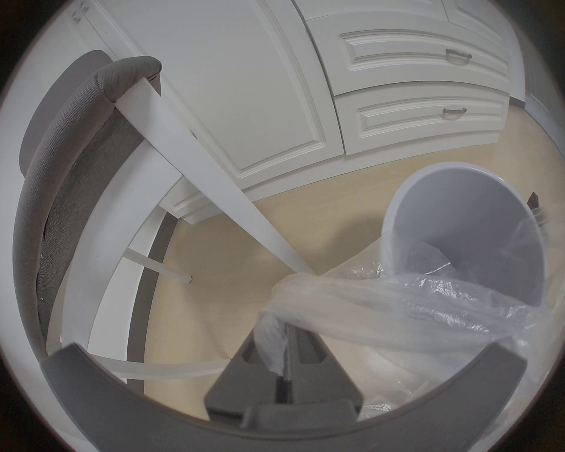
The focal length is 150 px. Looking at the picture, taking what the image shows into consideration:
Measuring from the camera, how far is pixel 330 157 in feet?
1.420

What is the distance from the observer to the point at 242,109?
31.4 centimetres

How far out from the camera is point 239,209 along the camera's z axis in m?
0.142

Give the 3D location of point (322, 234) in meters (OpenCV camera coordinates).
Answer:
(0.113, 0.022, 0.416)

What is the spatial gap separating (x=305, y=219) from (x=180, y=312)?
0.592 m

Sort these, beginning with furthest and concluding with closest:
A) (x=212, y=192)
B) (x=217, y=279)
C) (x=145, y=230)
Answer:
1. (x=145, y=230)
2. (x=217, y=279)
3. (x=212, y=192)

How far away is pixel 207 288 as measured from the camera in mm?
486

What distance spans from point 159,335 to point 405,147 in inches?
47.12

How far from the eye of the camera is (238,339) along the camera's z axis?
0.347 meters

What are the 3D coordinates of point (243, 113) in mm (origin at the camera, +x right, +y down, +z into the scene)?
(-98, -286, 323)

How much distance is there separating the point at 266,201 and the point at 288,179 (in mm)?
125

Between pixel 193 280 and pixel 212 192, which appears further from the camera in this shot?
pixel 193 280

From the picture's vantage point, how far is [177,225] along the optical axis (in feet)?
2.785

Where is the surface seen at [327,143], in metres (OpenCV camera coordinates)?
(0.130, -0.238, 0.393)

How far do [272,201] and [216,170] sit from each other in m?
0.464

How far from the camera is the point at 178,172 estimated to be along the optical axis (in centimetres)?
9.3

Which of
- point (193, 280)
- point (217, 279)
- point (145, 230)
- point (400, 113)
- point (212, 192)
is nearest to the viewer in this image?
point (212, 192)

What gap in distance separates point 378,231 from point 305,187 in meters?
0.293

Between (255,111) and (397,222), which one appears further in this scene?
(255,111)

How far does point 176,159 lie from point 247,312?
1.339ft

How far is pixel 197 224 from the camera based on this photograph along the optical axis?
73.1 centimetres

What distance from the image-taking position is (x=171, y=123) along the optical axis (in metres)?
0.076

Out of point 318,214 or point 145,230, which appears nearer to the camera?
point 318,214
